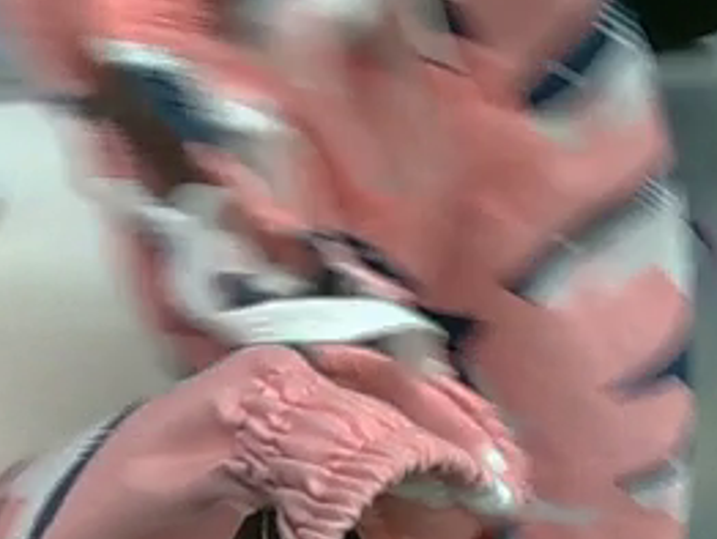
Operator: Where along the depth axis is the spot at pixel [658, 39], counting from the camera?
Robot: 12.8 inches
Operator: How far into the scene is the spot at pixel [15, 337], counting from the camera?
Robot: 25.0 inches
Operator: How far back from the lens is the spot at pixel [36, 378]?
Robot: 24.4 inches
Operator: Depth estimate for the spot at pixel [715, 348], please.
Robot: 23.3 inches
Operator: What is the distance between the camera and the spot at pixel [34, 247]?
Robot: 26.3 inches
